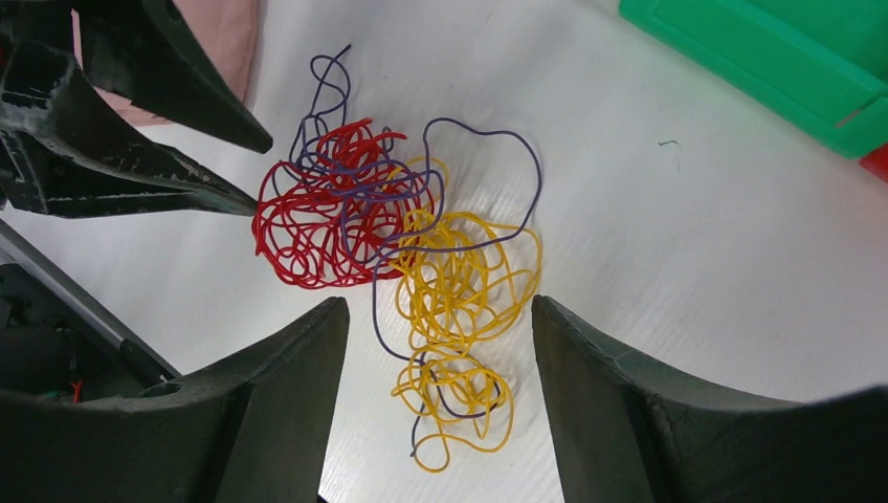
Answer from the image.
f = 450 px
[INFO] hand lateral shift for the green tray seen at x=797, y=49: right by 5.5 inches
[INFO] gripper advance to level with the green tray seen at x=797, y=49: 3.5 inches
